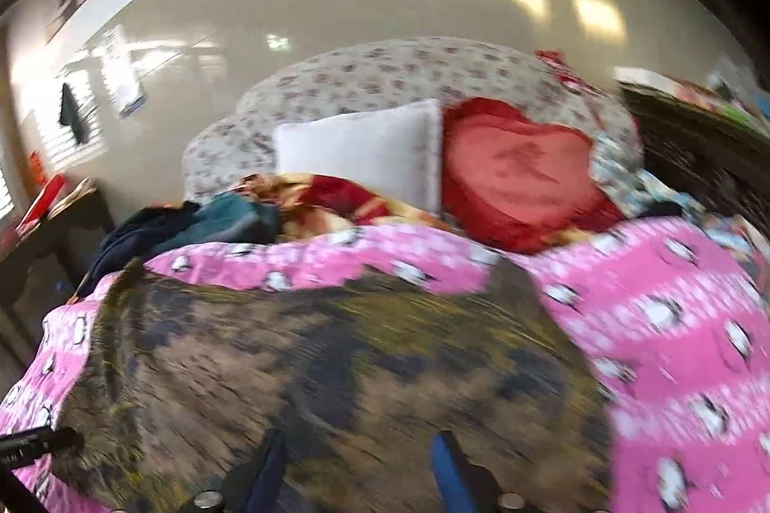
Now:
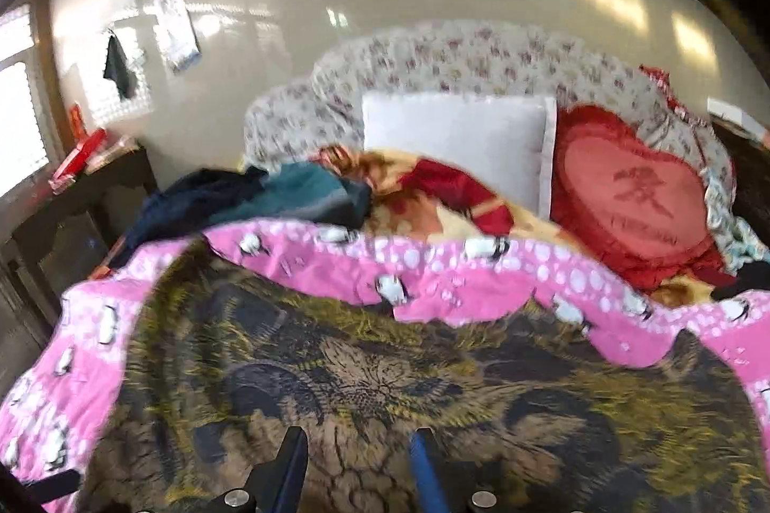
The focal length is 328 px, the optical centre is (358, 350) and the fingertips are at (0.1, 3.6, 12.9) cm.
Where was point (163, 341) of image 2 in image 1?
[113, 331]
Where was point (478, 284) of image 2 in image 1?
[335, 264]
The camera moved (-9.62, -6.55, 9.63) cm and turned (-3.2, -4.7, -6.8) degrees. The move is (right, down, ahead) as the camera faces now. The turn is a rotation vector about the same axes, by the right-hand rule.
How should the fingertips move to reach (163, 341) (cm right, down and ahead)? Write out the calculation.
Match in image 1: (113, 331)
Lens distortion: too large to triangulate
Estimated depth ~ 18.8 cm
Right of the camera ~ -12.8 cm
Down from the camera ~ -0.6 cm
Offset = (right, down, depth) - fingertips = (-12.8, -0.6, 18.8) - (0.1, 3.6, 12.9) = (-12.9, -4.2, 5.9) cm
Would the fingertips close on that exact spot? no
